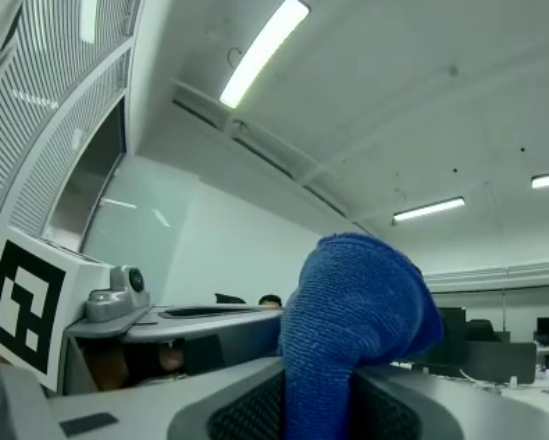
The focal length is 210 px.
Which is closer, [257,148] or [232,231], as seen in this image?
[232,231]

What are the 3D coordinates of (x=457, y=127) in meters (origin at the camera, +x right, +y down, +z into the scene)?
(2.160, -1.251, 1.929)

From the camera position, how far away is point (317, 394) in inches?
2.70

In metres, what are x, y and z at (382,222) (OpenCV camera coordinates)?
(2.417, -0.006, 4.321)

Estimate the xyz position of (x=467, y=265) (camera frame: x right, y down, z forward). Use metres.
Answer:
(3.377, 0.691, 2.683)

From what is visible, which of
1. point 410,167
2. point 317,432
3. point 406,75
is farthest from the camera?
point 410,167

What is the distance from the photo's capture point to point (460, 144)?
2085mm

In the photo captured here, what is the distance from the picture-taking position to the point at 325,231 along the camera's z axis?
3.82m

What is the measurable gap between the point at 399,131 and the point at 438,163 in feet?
2.77

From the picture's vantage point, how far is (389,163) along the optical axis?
9.522 ft

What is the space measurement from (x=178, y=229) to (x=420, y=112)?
3053 millimetres

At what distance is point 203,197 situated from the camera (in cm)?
279.1

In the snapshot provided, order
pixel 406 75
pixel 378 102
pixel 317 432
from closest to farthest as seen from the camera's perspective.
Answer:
pixel 317 432, pixel 406 75, pixel 378 102

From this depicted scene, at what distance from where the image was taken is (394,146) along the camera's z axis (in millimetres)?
2620

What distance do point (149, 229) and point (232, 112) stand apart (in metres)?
1.86

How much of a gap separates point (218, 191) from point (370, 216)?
2840 millimetres

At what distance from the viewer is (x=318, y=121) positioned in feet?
9.13

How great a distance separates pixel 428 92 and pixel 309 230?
264.9 cm

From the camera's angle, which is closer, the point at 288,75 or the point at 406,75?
the point at 406,75

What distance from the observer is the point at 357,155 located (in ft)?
9.82

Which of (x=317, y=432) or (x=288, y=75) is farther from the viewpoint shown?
(x=288, y=75)

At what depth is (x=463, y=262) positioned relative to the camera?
9.086ft

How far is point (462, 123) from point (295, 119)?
7.091 ft
